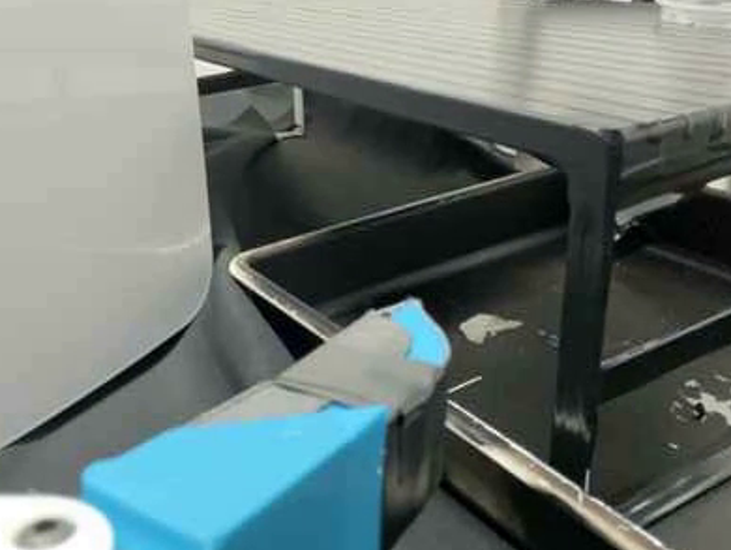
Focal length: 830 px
Question: Which one is farther, camera-wise: the point at column 548, row 181 or the point at column 184, row 113?
Answer: The point at column 548, row 181.

Question: Which one is farther, camera-wise: the point at column 595, row 164 or the point at column 497, row 49?
Answer: The point at column 497, row 49.

Question: Which one is farther, camera-wise: the point at column 366, row 40 or the point at column 2, row 423?
Answer: The point at column 366, row 40.

Question: How much distance separates the camera from the point at column 647, row 502? Measure in mm.
Answer: 329 millimetres.

